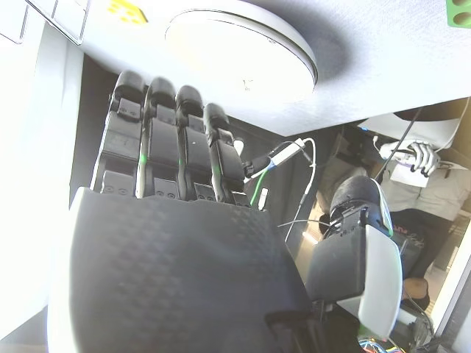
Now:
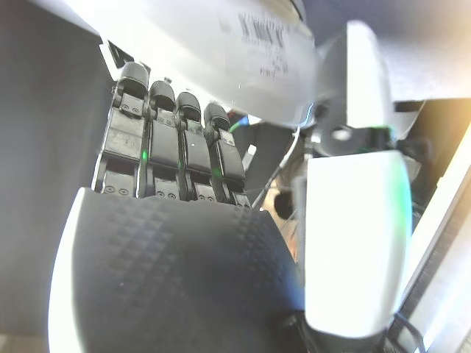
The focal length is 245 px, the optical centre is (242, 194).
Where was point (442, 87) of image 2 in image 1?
[447, 89]
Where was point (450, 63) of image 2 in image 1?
[443, 68]
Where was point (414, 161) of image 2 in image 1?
[467, 170]
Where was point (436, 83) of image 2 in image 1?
[439, 86]
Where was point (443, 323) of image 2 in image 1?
out of view
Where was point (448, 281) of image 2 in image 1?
out of view
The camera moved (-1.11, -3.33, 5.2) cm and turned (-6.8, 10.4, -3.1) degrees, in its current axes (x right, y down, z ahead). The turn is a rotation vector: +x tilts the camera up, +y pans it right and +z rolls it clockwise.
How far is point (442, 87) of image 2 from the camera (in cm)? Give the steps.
Match in image 1: (447, 89)
Lens distortion: too large to triangulate
Depth ≈ 22.6 cm
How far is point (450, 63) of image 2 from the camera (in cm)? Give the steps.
Match in image 1: (443, 68)
Lens distortion: too large to triangulate
Depth ≈ 19.2 cm
